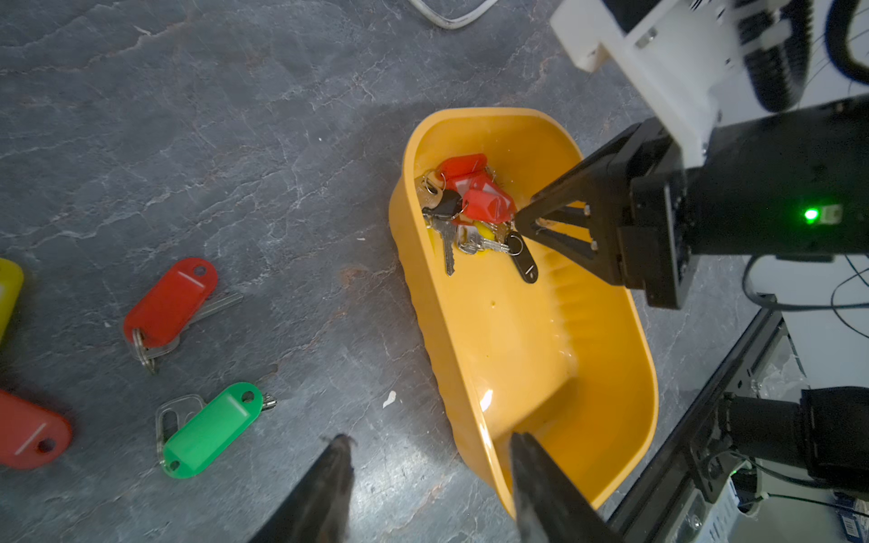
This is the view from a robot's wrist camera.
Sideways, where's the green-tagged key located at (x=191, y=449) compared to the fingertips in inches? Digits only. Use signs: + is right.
-4.7

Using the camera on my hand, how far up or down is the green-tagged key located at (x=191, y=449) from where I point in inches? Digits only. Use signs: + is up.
-2.1

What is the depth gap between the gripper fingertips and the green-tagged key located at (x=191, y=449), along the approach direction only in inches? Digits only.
1.4

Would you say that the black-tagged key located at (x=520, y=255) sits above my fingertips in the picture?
yes

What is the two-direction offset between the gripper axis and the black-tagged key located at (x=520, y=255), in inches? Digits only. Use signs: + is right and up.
[3.1, -0.8]

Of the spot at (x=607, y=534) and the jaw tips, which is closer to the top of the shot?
the jaw tips

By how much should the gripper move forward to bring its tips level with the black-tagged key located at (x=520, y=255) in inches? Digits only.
7.4

